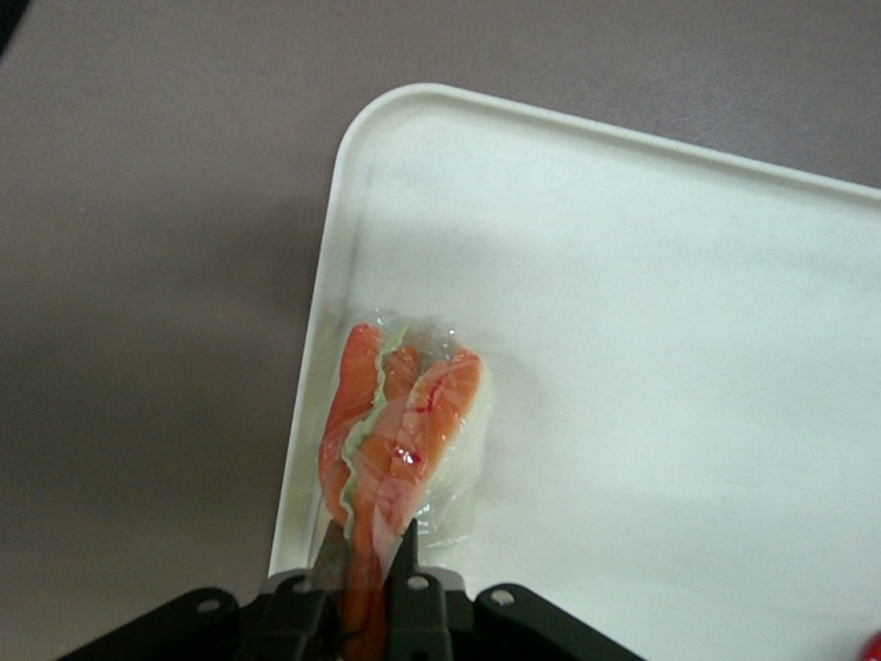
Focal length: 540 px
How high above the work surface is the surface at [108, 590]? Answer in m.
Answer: 0.000 m
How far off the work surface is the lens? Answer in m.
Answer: 0.217 m
